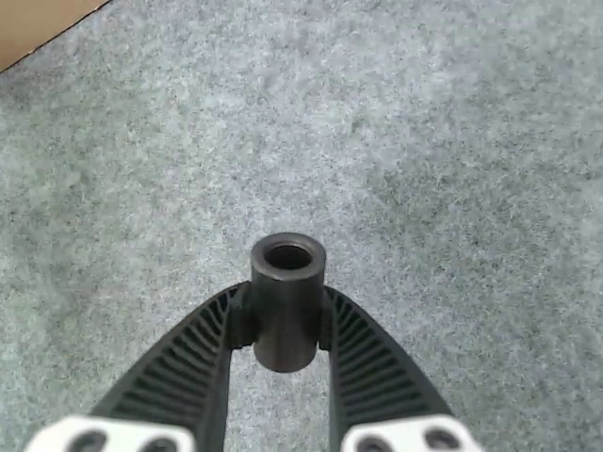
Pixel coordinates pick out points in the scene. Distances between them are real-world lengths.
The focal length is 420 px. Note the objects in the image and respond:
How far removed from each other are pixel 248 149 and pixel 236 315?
0.131 m

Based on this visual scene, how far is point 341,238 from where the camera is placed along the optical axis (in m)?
0.211

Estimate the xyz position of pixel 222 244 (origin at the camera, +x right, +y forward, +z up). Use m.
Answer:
(-0.046, 0.223, -0.009)

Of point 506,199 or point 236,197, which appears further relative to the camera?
point 236,197

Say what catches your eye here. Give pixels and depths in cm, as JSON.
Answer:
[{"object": "sleeve", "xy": [287, 312], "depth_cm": 11.4}]

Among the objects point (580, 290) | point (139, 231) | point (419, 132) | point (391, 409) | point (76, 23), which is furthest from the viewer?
point (76, 23)

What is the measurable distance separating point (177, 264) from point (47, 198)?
95 millimetres

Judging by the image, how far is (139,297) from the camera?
227 millimetres

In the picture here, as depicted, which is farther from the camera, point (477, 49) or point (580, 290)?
point (477, 49)

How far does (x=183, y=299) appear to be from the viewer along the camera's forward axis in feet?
0.730

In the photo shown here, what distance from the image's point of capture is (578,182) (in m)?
0.193

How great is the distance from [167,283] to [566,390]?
194mm

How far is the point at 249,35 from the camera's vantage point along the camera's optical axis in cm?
24.3

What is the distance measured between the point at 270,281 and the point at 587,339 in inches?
5.96

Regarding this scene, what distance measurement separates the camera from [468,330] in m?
0.192

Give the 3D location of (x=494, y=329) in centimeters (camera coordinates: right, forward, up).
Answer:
(8.2, 19.0, -4.6)

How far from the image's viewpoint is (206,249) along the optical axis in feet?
0.738

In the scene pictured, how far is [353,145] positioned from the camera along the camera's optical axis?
218 mm
